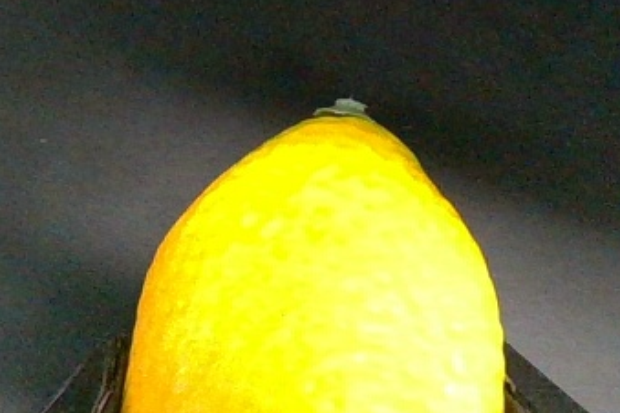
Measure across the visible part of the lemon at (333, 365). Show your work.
True size: about 4.1 cm
Endpoints: (129, 362), (504, 369)
Size in the image = sqrt((504 - 129)^2 + (369 - 362)^2) = 375 px
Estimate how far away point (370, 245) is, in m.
0.08
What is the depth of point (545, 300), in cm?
15.9
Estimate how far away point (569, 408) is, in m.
0.08
